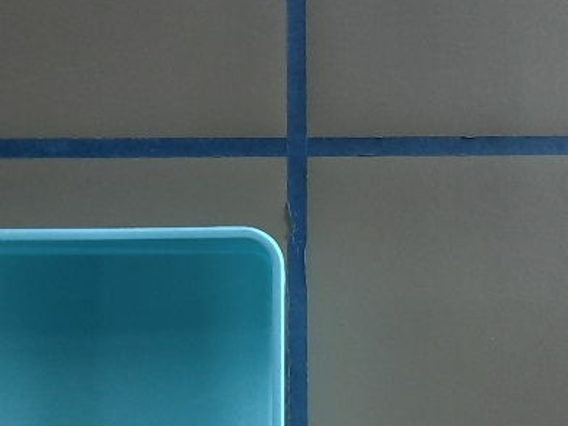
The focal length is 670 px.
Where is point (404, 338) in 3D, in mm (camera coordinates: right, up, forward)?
(63, -66, 345)

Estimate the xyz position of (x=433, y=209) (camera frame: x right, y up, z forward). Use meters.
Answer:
(0.079, 0.002, 0.347)

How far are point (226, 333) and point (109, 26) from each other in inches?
6.68

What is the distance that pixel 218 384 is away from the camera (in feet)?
1.133

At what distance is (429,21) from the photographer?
35.2cm

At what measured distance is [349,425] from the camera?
344 mm

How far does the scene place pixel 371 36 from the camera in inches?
13.91

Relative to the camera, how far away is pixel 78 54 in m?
0.361

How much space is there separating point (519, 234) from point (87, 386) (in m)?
0.237

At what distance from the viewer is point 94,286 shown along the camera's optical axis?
351 mm

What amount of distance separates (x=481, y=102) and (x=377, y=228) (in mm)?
87

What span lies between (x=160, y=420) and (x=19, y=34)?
0.693 ft

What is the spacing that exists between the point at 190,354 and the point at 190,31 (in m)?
0.167

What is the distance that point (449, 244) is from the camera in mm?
346

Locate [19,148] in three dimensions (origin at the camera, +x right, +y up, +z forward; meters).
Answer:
(-0.135, 0.033, 0.360)

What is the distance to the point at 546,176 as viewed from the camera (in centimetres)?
34.5

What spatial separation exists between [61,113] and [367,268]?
0.580 ft

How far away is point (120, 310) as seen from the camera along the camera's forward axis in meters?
0.349
